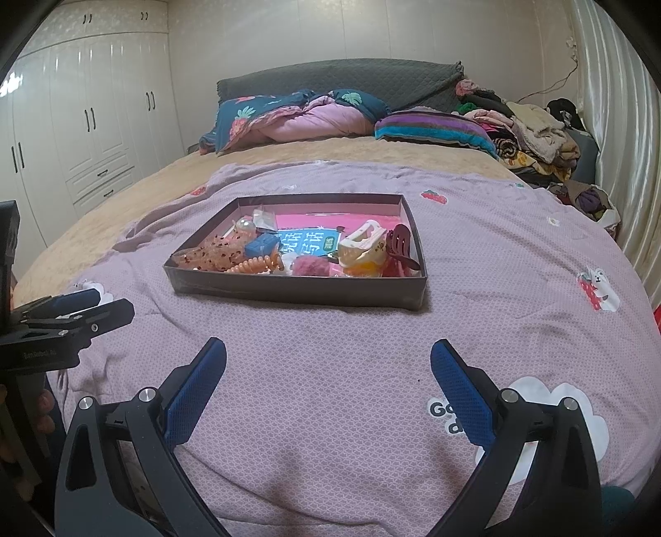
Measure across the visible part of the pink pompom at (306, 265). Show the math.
Actual size ≈ 3.8 cm
Edges: (292, 265), (329, 266)
Size in pixels = sqrt((329 - 292)^2 + (266 - 265)^2) = 37 px
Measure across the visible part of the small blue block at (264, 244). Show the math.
Actual size ≈ 4.7 cm
Edges: (244, 247), (280, 242)
Size in pixels = sqrt((280 - 244)^2 + (247 - 242)^2) = 36 px
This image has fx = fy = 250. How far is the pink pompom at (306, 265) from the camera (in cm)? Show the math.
Depth = focal length * actual size / size in pixels = 250 * 3.8 / 37 = 25.7 cm
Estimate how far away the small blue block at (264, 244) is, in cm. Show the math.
Depth = focal length * actual size / size in pixels = 250 * 4.7 / 36 = 32.6 cm
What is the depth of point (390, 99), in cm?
161.7
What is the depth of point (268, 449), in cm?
14.4
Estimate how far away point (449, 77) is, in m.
1.400
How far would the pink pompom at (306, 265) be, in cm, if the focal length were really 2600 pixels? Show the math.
Depth = focal length * actual size / size in pixels = 2600 * 3.8 / 37 = 267.0 cm
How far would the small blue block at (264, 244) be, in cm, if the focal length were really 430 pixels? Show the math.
Depth = focal length * actual size / size in pixels = 430 * 4.7 / 36 = 56.1 cm
